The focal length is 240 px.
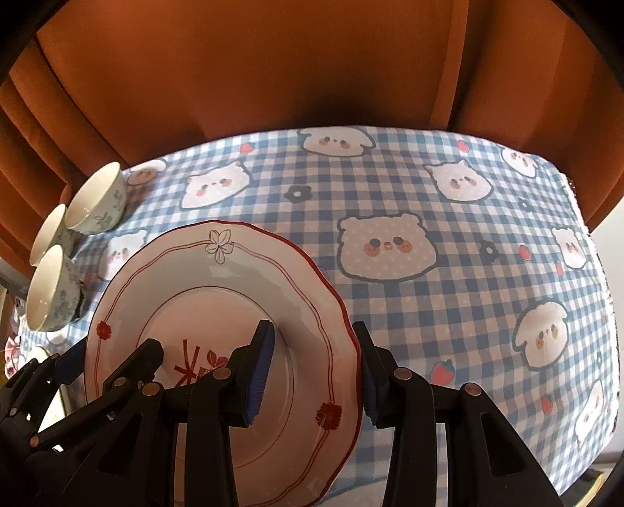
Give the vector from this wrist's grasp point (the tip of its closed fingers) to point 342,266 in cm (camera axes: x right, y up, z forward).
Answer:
(2.8, 3.7, 9.2)

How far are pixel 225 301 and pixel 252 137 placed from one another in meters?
0.292

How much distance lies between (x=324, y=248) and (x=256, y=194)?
0.371 ft

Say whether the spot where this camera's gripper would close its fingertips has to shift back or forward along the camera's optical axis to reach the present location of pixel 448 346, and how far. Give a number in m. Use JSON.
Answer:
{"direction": "forward", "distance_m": 0.048}

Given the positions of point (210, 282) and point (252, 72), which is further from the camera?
point (252, 72)

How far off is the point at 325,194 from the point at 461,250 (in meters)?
0.165

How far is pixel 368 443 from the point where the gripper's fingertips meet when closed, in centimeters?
11.4

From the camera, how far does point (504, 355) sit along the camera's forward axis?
0.163m

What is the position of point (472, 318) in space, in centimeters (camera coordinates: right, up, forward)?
(15.2, -4.7, 18.6)

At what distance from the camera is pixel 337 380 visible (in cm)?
8.7

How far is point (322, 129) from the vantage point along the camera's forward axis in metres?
0.315

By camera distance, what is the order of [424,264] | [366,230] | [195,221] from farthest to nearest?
[195,221]
[366,230]
[424,264]

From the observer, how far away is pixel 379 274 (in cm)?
21.5

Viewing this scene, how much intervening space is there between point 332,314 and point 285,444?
0.067 metres

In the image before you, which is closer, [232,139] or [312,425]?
[312,425]

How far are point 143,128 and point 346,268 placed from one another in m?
0.405

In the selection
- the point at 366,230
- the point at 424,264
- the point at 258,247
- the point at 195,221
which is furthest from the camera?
the point at 195,221

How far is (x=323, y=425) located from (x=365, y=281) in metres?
0.148

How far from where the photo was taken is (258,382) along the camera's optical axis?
80 mm

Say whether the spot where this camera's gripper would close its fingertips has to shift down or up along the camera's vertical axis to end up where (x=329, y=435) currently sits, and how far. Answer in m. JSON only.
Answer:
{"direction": "down", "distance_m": 0.029}

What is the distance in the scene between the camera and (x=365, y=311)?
0.657 feet

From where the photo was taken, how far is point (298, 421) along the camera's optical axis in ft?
0.307

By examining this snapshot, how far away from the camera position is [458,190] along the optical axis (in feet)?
0.845

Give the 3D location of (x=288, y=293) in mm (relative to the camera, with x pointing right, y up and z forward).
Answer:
(-10, -12, 113)

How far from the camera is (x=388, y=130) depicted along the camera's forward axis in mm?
300

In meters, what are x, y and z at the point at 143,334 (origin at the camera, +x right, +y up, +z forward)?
(-0.114, -0.045, 0.131)

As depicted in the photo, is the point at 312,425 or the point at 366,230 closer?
the point at 312,425
